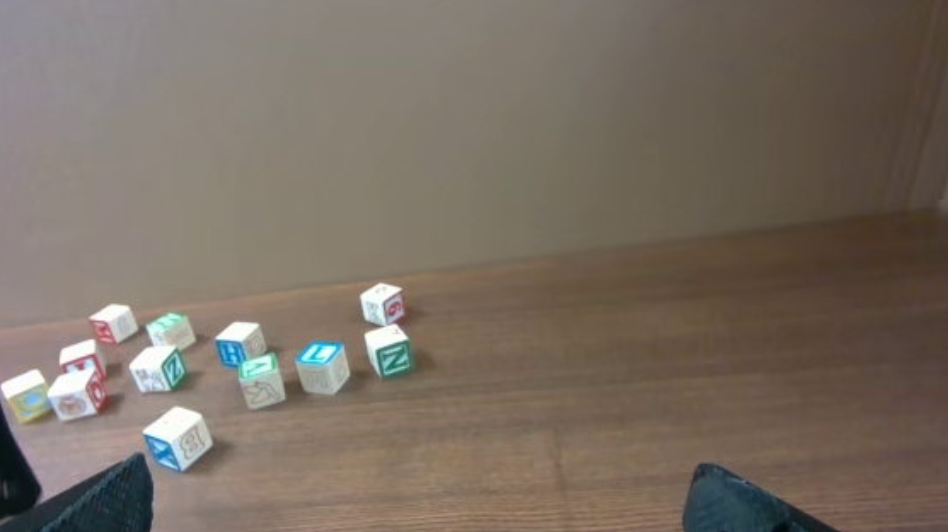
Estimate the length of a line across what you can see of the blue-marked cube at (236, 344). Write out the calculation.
Real span: about 4.4 cm
Edge pixels: (218, 354), (261, 331)
Span in pixels = sqrt((261 - 218)^2 + (354 - 331)^2) = 49 px
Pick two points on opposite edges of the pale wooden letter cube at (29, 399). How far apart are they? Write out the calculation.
Real span: about 3.8 cm
Edge pixels: (19, 377), (38, 416)
Span in pixels = sqrt((38 - 19)^2 + (416 - 377)^2) = 43 px
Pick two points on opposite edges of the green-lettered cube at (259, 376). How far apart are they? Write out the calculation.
Real span: about 4.0 cm
Edge pixels: (254, 358), (268, 405)
Span in pixels = sqrt((268 - 254)^2 + (405 - 358)^2) = 49 px
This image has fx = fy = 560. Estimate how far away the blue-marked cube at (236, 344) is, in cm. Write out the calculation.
Depth = focal length * real span / span in pixels = 560 * 4.4 / 49 = 50.3 cm
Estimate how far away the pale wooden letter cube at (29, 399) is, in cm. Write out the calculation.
Depth = focal length * real span / span in pixels = 560 * 3.8 / 43 = 49.5 cm
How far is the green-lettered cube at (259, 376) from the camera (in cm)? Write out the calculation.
Depth = focal length * real span / span in pixels = 560 * 4.0 / 49 = 45.7 cm
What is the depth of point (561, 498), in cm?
31.8
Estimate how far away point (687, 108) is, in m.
0.560
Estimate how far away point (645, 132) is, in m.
0.571
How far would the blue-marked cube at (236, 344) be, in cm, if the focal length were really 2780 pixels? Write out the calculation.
Depth = focal length * real span / span in pixels = 2780 * 4.4 / 49 = 249.6 cm
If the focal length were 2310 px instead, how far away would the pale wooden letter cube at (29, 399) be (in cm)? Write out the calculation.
Depth = focal length * real span / span in pixels = 2310 * 3.8 / 43 = 204.1 cm
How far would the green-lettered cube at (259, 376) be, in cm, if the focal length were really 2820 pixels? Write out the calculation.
Depth = focal length * real span / span in pixels = 2820 * 4.0 / 49 = 230.2 cm
